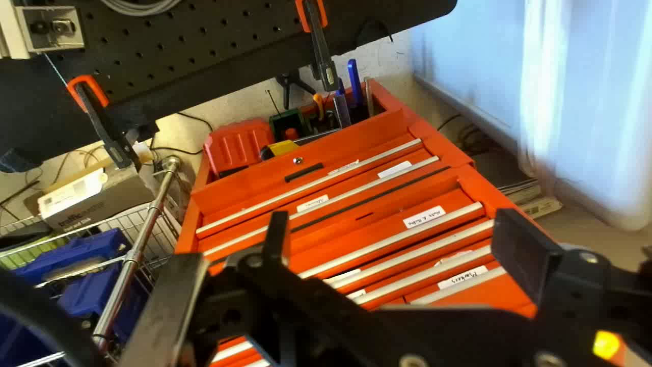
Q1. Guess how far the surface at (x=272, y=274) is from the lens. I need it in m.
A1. 0.110

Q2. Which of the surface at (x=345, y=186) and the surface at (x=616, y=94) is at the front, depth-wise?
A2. surface at (x=616, y=94)

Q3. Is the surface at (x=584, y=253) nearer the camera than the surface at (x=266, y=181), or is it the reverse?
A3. surface at (x=584, y=253)

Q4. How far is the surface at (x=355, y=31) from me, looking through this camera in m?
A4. 0.457

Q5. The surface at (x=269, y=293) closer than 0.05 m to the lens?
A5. No.

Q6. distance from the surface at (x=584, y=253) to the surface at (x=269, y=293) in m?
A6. 0.099

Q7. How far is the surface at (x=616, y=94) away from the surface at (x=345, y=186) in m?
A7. 0.445

